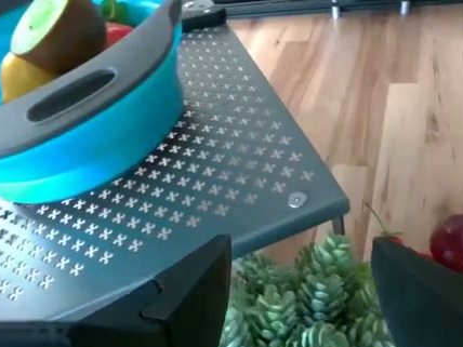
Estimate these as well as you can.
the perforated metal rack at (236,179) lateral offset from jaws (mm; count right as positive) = -30
